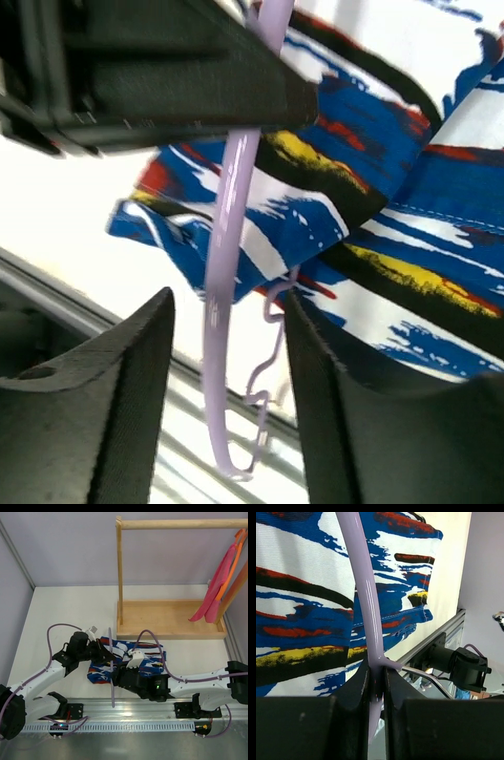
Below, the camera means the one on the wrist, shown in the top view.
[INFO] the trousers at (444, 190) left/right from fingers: 10.5 centimetres right
